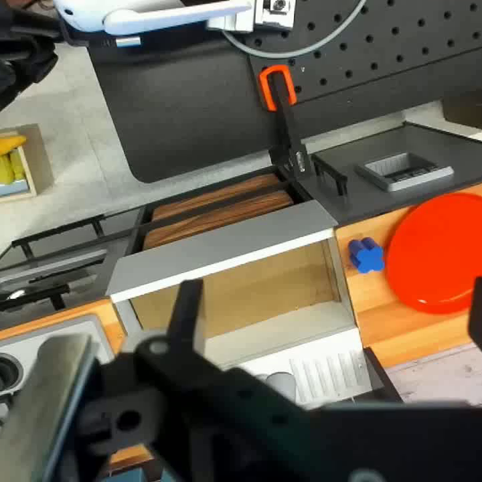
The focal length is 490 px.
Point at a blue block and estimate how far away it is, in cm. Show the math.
Position in the image: (365, 250)
Edges: (364, 238), (368, 272)
Span in pixels = √((368 − 364)² + (272 − 238)²) = 34 px
Physical span ≈ 4.9 cm
Distance from the camera = focal length × physical span / span in pixels = 490 × 4.9 / 34 = 70.6 cm
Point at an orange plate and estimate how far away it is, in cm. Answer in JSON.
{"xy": [454, 242], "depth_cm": 71.1}
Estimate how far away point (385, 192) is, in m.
0.810
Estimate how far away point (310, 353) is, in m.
0.750
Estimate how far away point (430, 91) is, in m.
0.515
